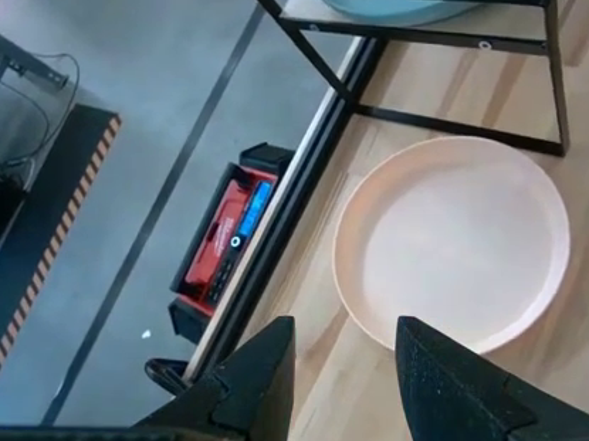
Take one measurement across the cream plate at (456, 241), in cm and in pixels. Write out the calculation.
Real size ≈ 18.7 cm
Opposite edges: (333, 238), (569, 249)
Apparent size = √((569 - 333)² + (249 - 238)²) = 236 px
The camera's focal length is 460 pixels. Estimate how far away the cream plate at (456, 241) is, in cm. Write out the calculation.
Depth = focal length · real size / apparent size = 460 · 18.7 / 236 = 36.4 cm
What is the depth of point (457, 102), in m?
0.42
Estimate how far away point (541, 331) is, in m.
0.33
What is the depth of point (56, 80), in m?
2.65
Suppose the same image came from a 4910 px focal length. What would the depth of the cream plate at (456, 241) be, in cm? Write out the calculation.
Depth = focal length · real size / apparent size = 4910 · 18.7 / 236 = 389.1 cm
